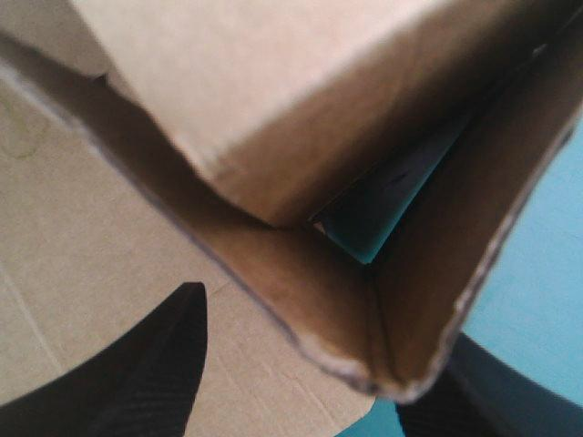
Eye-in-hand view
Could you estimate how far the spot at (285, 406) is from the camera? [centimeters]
23.5cm
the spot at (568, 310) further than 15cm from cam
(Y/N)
Y
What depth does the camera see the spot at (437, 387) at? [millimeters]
84mm
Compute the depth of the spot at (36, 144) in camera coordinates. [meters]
0.271m
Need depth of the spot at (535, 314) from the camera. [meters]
0.218m
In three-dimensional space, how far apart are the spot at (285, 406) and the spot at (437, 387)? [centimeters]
17.0cm
